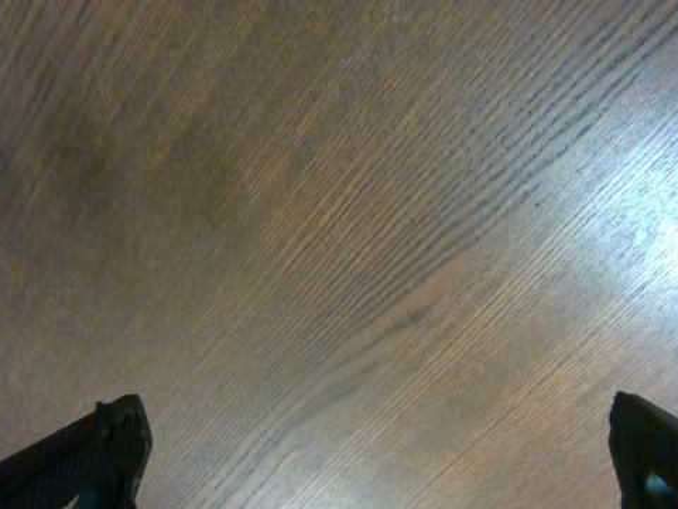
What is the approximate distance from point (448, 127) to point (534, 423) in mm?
163

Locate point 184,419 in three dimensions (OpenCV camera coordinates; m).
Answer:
(-0.080, 0.085, 0.243)

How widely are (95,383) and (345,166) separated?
0.166 meters

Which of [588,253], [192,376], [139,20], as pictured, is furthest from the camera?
[192,376]

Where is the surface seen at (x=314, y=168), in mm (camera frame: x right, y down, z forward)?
(-10, -37, 198)

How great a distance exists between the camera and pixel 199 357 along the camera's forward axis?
230mm

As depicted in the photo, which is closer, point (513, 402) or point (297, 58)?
point (297, 58)

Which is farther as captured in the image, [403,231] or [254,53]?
[403,231]

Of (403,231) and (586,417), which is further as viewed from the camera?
(586,417)

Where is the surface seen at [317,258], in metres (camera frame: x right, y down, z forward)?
(-0.010, 0.002, 0.211)

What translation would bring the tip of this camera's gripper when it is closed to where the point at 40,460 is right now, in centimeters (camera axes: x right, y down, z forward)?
(-5.2, -0.3, -2.2)

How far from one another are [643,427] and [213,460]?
227 mm

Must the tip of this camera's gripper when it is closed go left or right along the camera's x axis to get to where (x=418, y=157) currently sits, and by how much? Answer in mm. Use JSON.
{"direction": "right", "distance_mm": 28}

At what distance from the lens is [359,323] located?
8.72 inches

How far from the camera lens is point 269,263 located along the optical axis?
0.213 meters

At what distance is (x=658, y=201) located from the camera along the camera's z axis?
0.197 metres

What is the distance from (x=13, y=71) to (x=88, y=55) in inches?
1.22

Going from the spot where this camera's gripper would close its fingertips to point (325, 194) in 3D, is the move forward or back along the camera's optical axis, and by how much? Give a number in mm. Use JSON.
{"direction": "forward", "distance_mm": 106}

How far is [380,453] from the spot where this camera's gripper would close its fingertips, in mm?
170

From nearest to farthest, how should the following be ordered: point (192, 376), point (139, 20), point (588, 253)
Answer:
point (139, 20) < point (588, 253) < point (192, 376)

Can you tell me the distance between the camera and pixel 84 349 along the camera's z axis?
0.756ft

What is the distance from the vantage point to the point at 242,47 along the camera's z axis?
0.599 feet

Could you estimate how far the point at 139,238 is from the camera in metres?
0.211

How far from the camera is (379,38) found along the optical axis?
18.0 cm

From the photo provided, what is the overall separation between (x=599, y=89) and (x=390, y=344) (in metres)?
0.146

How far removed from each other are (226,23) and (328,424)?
0.194m

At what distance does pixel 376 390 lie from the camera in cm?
23.4
